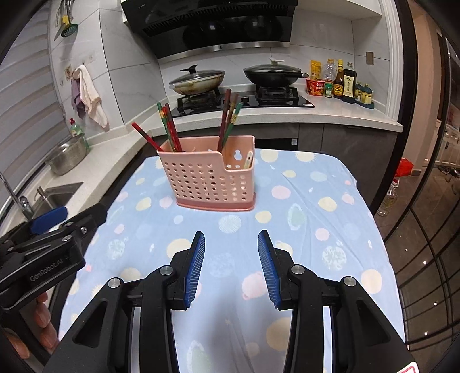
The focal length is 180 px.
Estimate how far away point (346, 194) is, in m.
0.375
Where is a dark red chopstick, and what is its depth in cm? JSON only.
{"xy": [134, 124], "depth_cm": 27.3}
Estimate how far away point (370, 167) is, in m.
0.781
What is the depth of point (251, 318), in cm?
21.5
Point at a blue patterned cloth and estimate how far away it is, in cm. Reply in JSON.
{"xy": [312, 210], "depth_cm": 35.2}
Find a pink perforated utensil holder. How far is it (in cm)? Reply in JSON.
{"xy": [206, 179], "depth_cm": 33.5}
